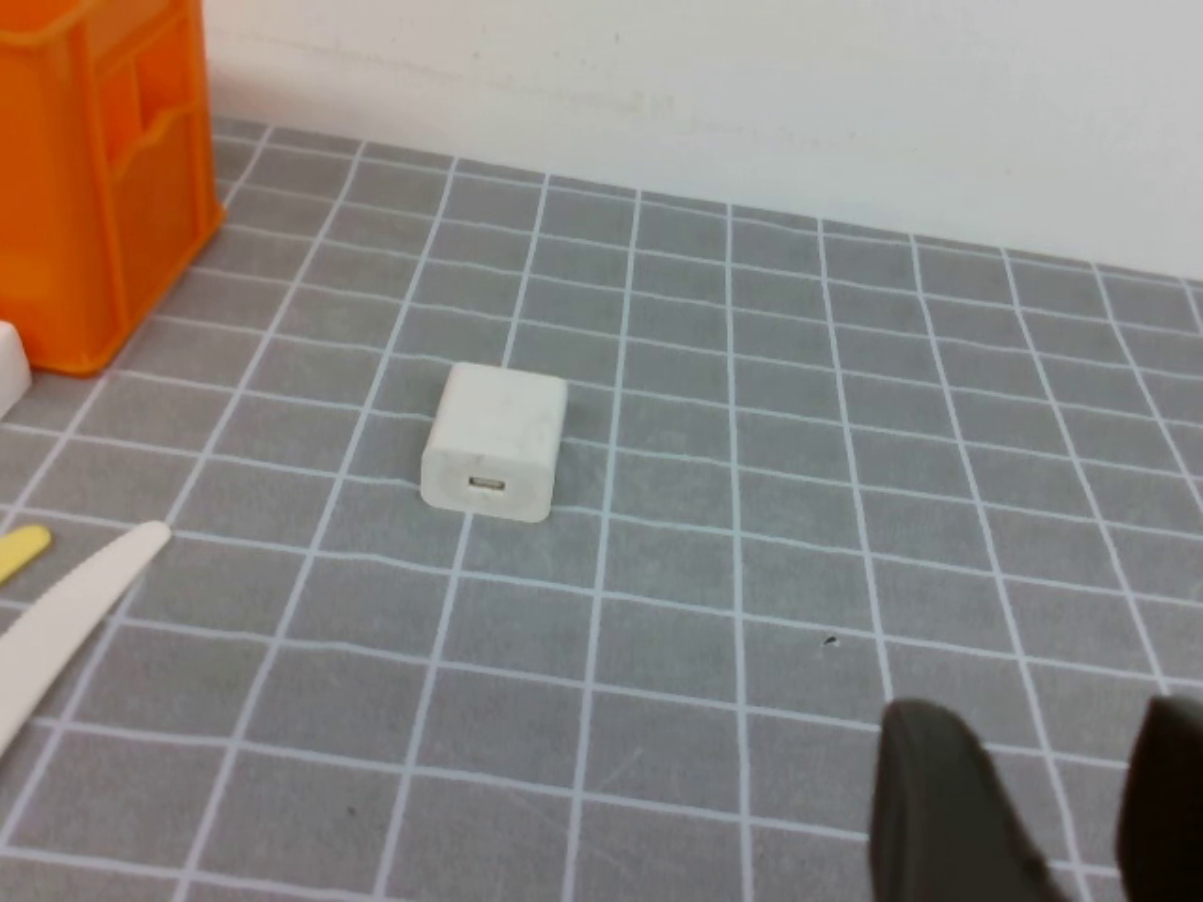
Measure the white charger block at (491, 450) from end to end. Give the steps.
Actual span ≈ 5.5 cm
Edges: (481, 514), (504, 370)
Span in pixels = √((504 - 481)² + (514 - 370)²) = 146 px
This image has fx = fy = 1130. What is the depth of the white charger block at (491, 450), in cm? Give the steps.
Distance = focal length × actual span / span in pixels = 1130 × 5.5 / 146 = 42.6 cm
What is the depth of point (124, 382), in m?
0.432
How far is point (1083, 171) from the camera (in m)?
0.565
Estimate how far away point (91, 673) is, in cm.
33.6
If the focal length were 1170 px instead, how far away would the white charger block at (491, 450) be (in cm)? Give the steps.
Distance = focal length × actual span / span in pixels = 1170 × 5.5 / 146 = 44.1 cm
